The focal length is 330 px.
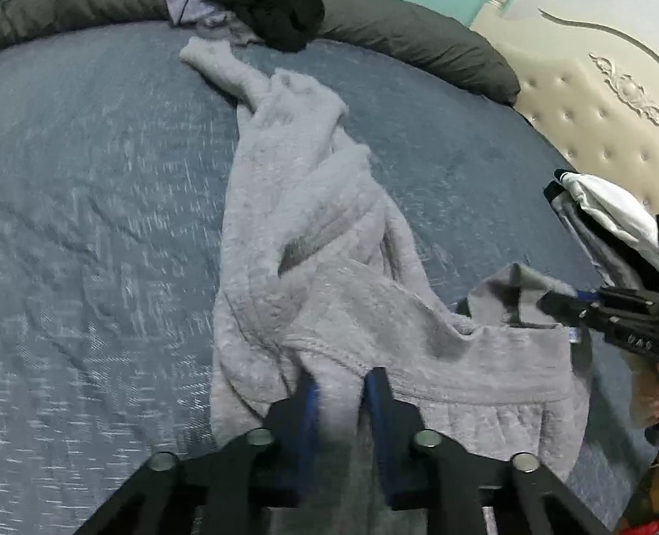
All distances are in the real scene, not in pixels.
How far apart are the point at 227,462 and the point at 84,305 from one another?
8.38 inches

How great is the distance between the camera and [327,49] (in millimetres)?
689

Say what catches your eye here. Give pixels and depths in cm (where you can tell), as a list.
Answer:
- blue bed (50, 223)
- dark grey rolled duvet (420, 38): 79.6 cm

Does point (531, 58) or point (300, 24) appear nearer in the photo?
point (300, 24)

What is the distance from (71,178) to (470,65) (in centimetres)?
114.9

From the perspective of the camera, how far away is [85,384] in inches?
6.52

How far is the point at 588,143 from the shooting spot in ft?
2.53

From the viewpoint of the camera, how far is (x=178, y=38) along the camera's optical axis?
524mm

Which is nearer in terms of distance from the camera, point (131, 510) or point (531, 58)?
point (131, 510)

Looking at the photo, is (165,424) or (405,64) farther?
(405,64)

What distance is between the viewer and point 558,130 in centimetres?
87.2

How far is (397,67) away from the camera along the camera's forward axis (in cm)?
75.1

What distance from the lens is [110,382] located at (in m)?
0.17

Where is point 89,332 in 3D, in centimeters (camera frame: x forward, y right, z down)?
(18.8, -17.7, 4.4)

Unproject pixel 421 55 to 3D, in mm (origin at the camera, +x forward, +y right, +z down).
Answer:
(838, 282, -675)

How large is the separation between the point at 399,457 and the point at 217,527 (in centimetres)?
4.7

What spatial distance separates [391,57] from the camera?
80.2 cm

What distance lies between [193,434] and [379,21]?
3.342ft
